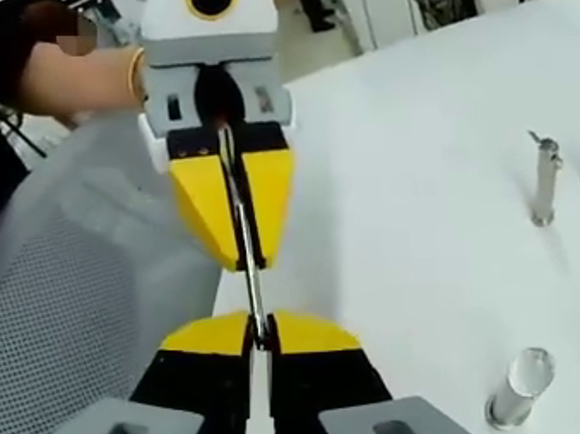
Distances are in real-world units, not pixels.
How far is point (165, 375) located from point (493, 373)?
0.571 feet

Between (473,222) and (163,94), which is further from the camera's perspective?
(473,222)

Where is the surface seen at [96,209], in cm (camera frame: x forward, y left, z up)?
(29.2, 17.1, 0.2)

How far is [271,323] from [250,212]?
1.57 inches

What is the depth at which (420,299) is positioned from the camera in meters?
0.219

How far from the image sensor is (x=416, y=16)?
1628 mm

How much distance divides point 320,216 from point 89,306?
0.677 ft

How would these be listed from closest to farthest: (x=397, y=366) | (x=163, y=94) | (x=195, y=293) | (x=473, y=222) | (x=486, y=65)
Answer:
(x=163, y=94), (x=397, y=366), (x=473, y=222), (x=195, y=293), (x=486, y=65)

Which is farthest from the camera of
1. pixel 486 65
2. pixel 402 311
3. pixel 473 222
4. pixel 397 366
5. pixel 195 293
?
pixel 486 65

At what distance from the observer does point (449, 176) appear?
0.920 feet

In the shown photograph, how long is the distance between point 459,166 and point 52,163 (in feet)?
1.171

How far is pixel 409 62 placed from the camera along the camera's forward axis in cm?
44.7

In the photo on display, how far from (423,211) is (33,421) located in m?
0.326

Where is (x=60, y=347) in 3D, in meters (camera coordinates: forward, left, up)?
(0.220, 0.164, -0.107)

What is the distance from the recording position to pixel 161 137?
0.493ft

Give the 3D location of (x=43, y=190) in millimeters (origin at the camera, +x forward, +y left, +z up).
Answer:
(256, 206, 15)

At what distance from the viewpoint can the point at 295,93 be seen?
1.711ft

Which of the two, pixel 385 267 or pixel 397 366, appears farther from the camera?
pixel 385 267

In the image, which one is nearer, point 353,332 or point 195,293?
point 353,332

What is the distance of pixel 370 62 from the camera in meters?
0.495

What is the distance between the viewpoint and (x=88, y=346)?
23.9 cm

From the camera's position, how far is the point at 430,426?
0.055 m

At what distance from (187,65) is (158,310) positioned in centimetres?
21.6
